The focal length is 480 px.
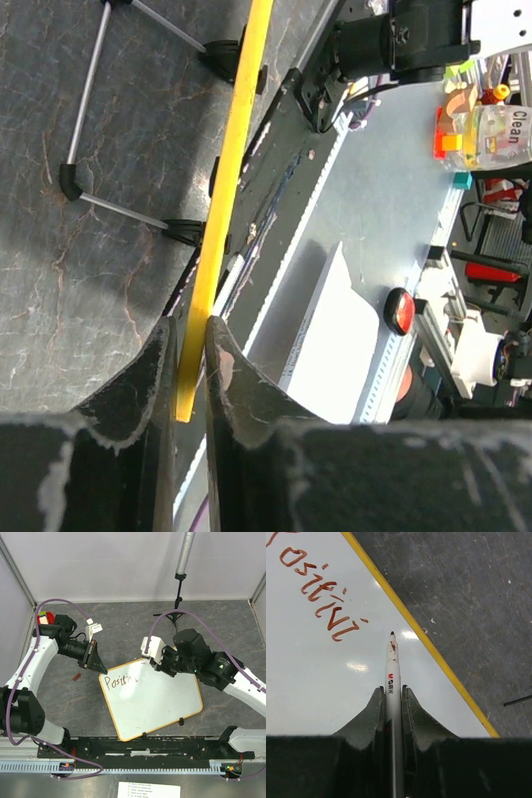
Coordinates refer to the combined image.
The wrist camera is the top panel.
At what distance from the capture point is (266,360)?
0.536 metres

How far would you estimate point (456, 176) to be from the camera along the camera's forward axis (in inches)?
39.16

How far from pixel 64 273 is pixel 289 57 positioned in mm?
339

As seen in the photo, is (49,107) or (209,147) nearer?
(49,107)

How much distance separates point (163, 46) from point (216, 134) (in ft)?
0.295

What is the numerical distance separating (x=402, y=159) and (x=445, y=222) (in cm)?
25.7

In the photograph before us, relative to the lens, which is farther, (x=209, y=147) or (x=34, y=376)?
(x=209, y=147)

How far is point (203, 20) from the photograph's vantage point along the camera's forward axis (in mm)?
405

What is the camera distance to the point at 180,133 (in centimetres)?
39.8

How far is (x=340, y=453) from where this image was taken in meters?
0.034

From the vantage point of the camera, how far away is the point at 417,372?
0.962m

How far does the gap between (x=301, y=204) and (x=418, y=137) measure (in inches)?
14.47

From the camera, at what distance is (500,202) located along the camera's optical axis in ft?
12.580

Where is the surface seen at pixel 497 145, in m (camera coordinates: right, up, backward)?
(0.386, 0.206, -0.874)

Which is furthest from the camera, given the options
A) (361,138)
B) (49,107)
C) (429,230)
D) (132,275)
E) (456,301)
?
(456,301)

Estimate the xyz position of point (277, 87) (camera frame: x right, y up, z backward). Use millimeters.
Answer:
(10, 186, -503)

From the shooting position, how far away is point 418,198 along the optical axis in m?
0.853
